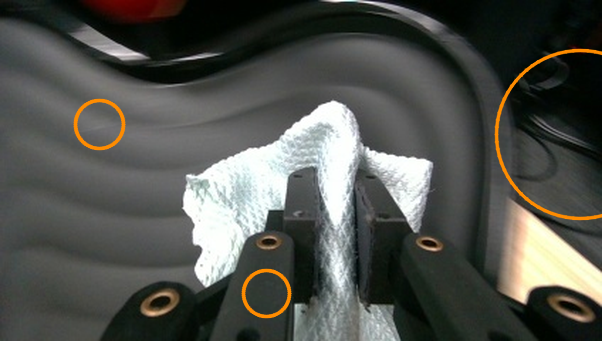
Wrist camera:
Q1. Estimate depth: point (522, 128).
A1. 4.8ft

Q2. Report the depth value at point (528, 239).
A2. 1.0ft

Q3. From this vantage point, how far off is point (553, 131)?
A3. 4.7ft

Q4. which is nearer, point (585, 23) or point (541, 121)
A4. point (585, 23)

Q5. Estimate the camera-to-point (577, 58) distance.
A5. 4.3ft

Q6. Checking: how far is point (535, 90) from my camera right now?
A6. 4.2ft

